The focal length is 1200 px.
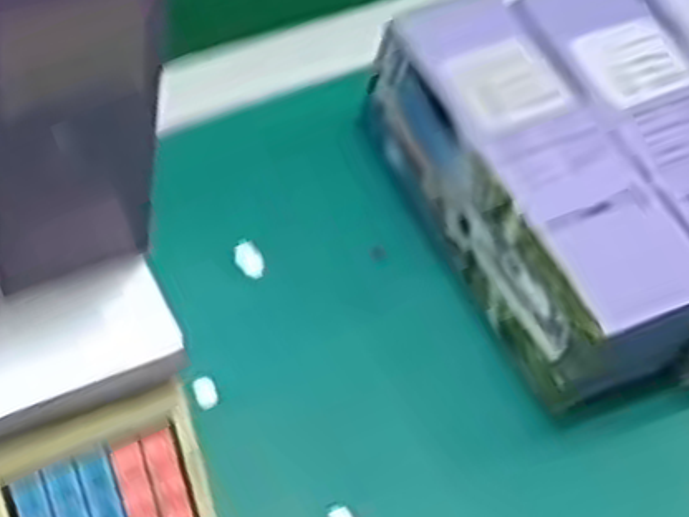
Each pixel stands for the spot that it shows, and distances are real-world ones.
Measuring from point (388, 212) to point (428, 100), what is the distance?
0.07 meters

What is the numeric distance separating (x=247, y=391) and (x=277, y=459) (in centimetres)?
3.5

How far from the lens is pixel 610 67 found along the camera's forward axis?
61.6cm

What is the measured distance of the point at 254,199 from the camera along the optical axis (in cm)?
62.0

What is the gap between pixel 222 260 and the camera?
60.9 cm

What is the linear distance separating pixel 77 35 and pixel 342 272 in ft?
0.89

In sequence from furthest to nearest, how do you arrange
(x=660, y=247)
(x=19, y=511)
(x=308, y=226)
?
(x=308, y=226)
(x=660, y=247)
(x=19, y=511)

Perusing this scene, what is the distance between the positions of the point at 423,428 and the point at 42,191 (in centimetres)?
24.5

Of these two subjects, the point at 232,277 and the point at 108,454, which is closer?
the point at 108,454

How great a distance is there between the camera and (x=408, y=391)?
608mm

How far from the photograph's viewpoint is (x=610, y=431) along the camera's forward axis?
613 millimetres

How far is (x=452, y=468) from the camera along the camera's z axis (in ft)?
1.97

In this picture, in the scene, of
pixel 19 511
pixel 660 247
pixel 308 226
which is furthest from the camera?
pixel 308 226

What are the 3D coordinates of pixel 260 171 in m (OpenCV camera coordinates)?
(-0.044, -0.045, 0.623)

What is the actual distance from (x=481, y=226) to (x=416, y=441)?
0.11 m

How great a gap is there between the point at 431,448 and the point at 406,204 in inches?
5.00

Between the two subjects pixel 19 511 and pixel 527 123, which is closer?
pixel 19 511

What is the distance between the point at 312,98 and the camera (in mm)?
637

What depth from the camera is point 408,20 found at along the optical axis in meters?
0.62

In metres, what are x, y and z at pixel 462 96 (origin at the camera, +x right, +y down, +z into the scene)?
(0.054, -0.077, 0.589)

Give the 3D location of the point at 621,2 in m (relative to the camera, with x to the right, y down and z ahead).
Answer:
(0.137, -0.130, 0.646)

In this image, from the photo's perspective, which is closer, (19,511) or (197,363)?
(19,511)

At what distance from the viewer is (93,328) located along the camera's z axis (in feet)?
1.55
